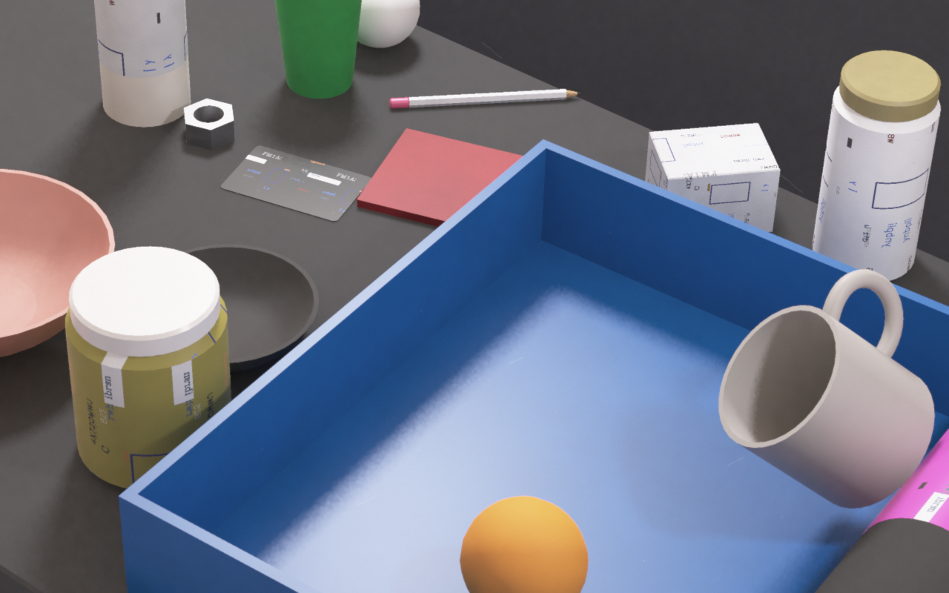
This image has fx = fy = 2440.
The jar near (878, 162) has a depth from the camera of 1.5m.
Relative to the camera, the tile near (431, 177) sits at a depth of 1.6m.
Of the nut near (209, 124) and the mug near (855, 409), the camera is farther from the nut.
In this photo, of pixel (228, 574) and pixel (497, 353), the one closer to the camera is pixel (228, 574).
